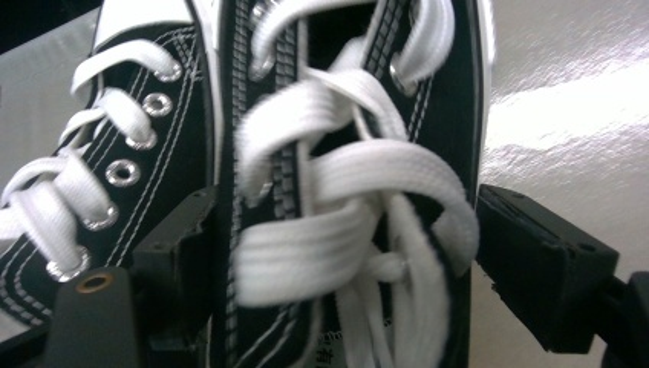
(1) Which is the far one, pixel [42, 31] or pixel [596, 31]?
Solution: Pixel [42, 31].
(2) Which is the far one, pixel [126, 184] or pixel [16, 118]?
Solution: Pixel [16, 118].
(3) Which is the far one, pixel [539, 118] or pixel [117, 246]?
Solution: Pixel [539, 118].
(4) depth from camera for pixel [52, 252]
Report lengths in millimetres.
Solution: 91 mm.
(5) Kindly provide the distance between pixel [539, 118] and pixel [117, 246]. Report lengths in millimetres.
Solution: 182 mm.
